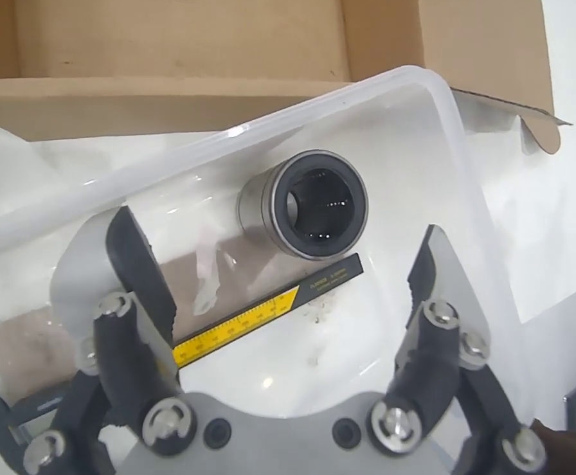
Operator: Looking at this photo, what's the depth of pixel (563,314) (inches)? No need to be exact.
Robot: 62
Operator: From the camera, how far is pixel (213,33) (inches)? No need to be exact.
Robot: 7
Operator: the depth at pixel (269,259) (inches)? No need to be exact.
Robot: 8
